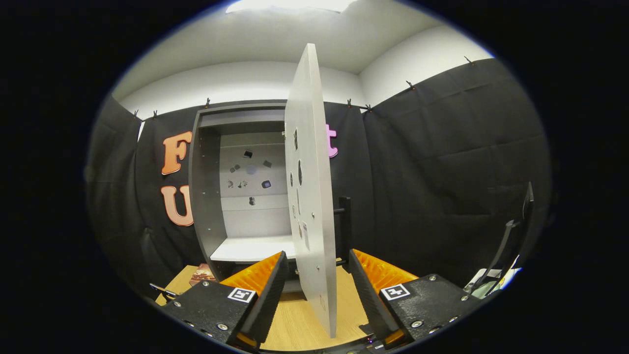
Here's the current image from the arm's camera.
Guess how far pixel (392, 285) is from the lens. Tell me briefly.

About 7.7 centimetres.

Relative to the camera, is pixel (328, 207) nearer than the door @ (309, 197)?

Yep.

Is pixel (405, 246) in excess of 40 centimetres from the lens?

Yep.

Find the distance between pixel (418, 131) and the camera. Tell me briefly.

81.9 centimetres, roughly.

